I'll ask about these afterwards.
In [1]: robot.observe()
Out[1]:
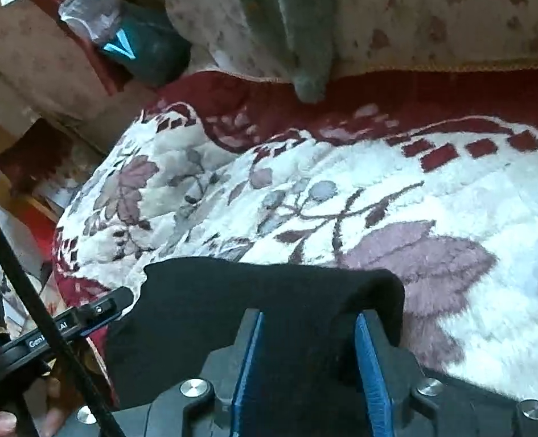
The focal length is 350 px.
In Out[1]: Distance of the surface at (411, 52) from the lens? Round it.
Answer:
33 centimetres
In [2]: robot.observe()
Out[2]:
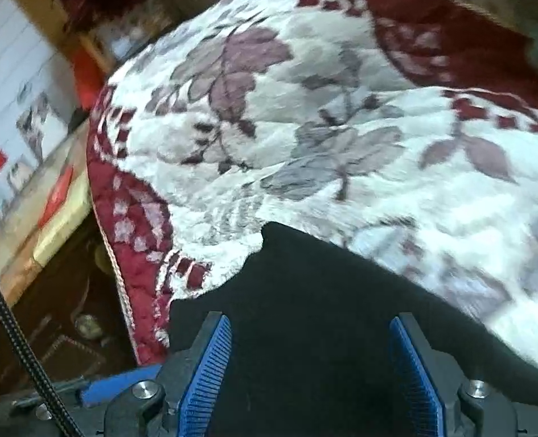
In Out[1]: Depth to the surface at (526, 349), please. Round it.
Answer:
11 centimetres
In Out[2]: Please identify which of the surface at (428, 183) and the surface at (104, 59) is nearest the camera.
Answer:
The surface at (428, 183)
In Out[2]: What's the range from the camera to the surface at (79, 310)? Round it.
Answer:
67 centimetres
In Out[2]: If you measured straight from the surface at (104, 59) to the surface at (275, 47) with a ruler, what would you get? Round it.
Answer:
111 centimetres
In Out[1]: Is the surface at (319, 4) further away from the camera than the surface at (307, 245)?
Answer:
Yes
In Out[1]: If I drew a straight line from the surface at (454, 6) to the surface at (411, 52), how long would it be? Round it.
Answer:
8 centimetres
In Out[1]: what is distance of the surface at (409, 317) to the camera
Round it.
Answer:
16 centimetres
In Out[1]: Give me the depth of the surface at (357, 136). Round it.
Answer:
33 centimetres
